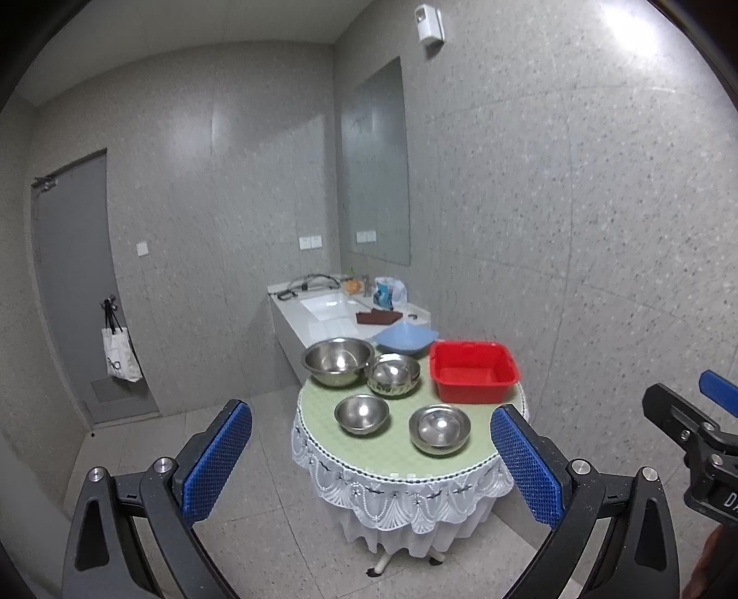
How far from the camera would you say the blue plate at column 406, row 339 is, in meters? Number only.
0.92
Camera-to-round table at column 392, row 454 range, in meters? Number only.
0.52
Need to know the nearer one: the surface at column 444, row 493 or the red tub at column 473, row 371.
surface at column 444, row 493
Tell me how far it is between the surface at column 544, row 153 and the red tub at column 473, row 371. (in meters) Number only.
0.70
